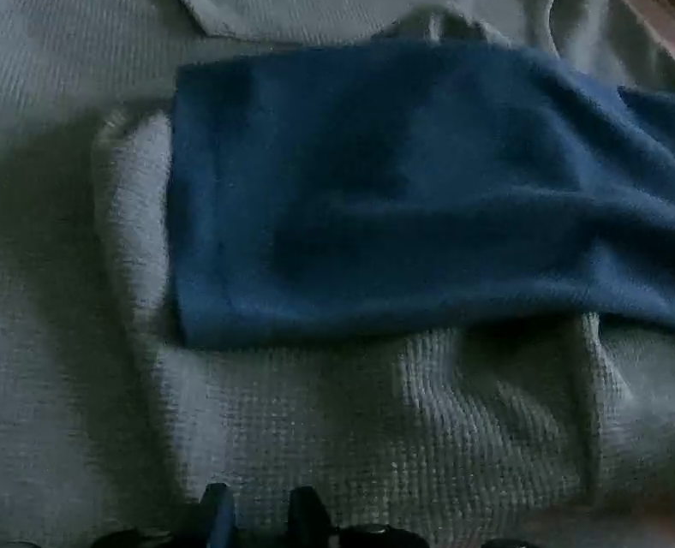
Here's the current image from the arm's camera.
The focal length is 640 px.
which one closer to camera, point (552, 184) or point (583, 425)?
point (583, 425)

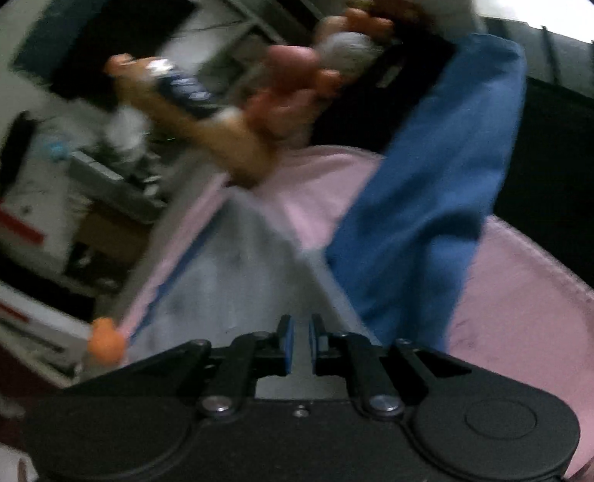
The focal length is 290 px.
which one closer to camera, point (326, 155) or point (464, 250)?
point (464, 250)

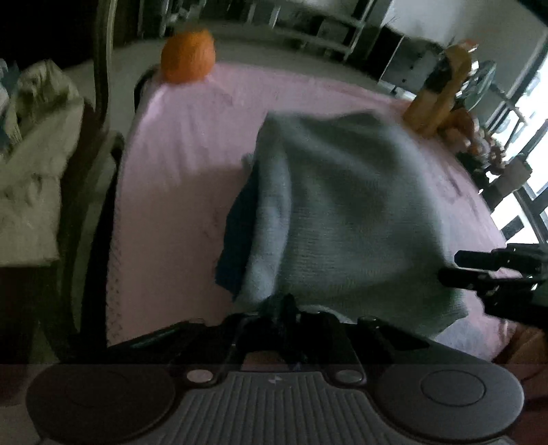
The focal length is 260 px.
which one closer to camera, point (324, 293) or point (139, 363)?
point (139, 363)

